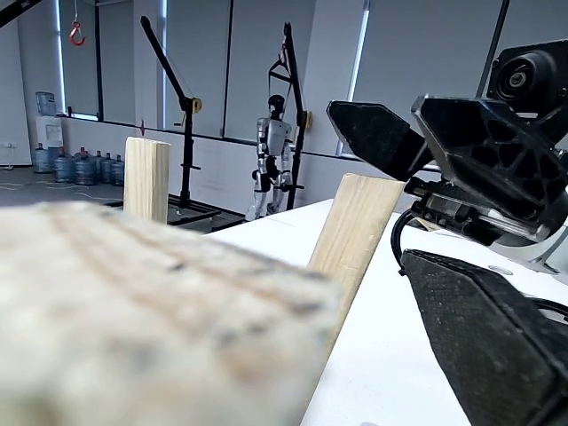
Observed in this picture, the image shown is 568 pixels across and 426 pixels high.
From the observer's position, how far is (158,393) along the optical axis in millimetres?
90

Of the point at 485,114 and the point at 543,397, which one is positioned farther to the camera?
the point at 485,114

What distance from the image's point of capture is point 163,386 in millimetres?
92

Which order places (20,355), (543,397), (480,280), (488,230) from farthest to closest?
(488,230)
(20,355)
(480,280)
(543,397)

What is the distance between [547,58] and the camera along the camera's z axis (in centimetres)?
12.3

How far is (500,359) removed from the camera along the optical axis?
0.053 metres

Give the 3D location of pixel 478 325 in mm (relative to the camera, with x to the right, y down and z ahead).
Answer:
(44, 21, 61)

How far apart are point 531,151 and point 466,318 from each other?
74 mm

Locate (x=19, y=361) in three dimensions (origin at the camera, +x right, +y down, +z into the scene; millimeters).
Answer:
(-88, 43, 88)

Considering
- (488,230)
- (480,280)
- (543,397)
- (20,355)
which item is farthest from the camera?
(488,230)

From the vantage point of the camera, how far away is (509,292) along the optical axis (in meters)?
0.063

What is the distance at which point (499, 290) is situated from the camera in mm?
63

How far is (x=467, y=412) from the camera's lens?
2.54 inches

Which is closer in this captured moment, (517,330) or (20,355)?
(517,330)

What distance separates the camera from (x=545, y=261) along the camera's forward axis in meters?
0.144

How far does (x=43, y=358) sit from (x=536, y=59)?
0.238 m

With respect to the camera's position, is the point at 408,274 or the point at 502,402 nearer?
the point at 502,402

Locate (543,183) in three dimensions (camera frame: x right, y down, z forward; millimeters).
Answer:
(95, -18, 98)

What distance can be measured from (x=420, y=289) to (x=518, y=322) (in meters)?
0.035

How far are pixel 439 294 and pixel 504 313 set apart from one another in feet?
0.070

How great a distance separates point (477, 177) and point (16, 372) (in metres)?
0.170

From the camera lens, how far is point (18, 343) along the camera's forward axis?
0.093 meters

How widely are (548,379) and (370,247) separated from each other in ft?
0.260
